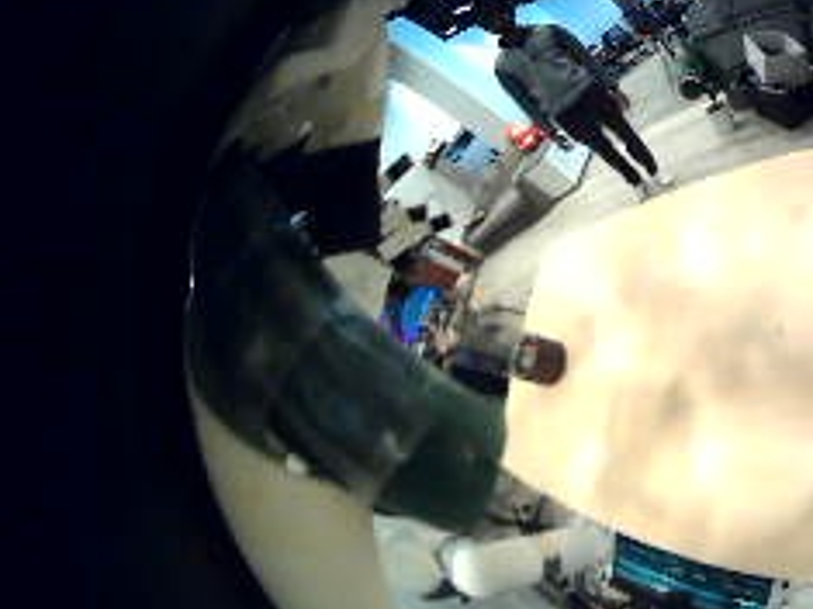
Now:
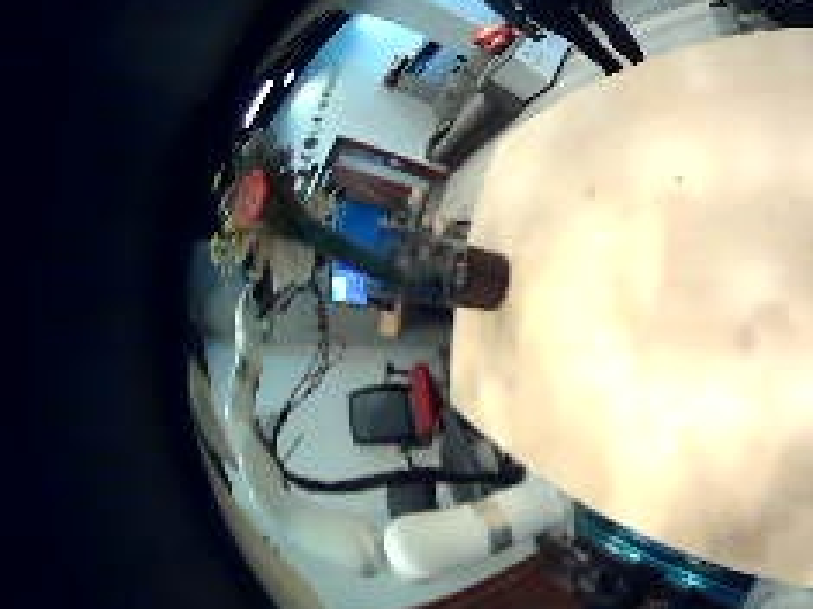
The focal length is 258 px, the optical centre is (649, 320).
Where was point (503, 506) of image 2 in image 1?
[555, 540]
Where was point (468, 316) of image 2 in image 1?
[524, 387]
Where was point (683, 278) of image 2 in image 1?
[700, 360]
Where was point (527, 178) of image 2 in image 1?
[578, 283]
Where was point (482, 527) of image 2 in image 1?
[538, 556]
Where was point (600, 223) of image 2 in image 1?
[641, 322]
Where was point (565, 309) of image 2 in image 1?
[616, 384]
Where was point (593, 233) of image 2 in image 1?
[636, 330]
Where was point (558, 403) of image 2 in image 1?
[609, 454]
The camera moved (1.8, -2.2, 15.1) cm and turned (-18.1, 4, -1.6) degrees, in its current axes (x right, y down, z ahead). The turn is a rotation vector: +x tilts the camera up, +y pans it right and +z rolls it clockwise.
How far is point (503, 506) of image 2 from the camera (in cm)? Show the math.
In image 1: (555, 540)
Lens distortion: too large to triangulate
Depth ≈ 32.7 cm
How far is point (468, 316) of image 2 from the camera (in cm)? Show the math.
In image 1: (524, 387)
Lens distortion: too large to triangulate
Depth ≈ 54.0 cm
